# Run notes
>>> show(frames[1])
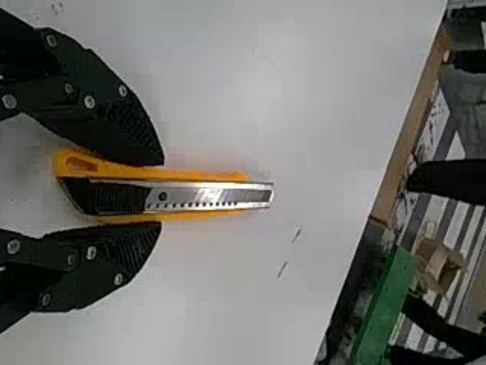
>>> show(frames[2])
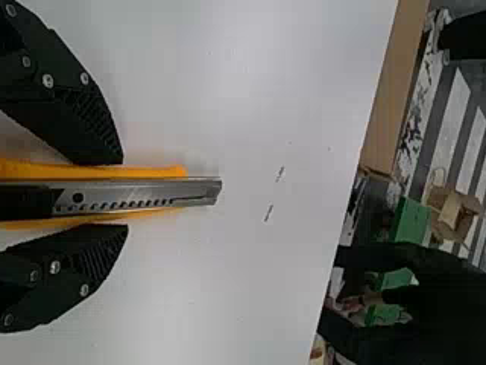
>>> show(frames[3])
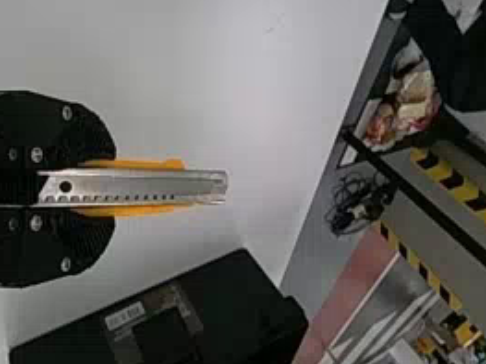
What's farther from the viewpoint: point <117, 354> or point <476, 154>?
point <476, 154>
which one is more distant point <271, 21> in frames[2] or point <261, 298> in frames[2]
point <261, 298> in frames[2]
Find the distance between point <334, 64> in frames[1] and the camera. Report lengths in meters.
about 0.298 meters
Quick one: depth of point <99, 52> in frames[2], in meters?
about 0.177 meters
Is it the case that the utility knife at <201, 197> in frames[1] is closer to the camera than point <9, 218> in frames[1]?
no
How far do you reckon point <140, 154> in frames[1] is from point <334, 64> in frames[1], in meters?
about 0.207 meters
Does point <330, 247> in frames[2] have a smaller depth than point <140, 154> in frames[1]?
no
